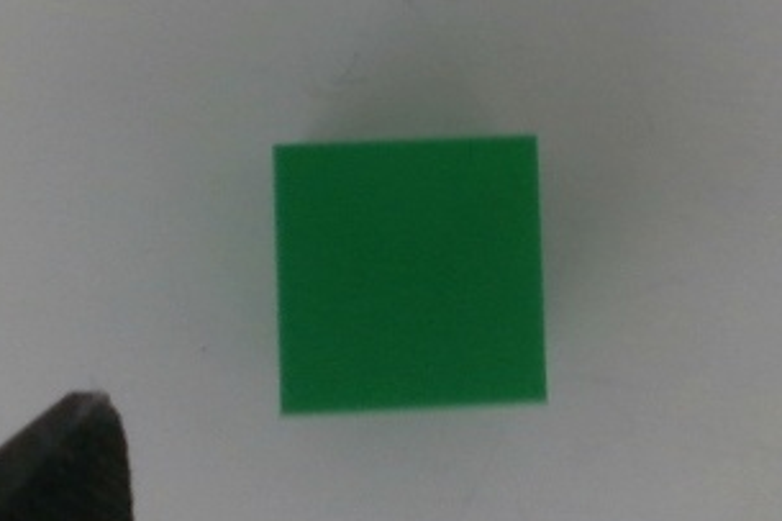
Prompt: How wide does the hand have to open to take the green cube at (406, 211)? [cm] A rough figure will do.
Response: My estimate is 5 centimeters.

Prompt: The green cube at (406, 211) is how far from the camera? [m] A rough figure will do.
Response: It's 0.22 meters away.

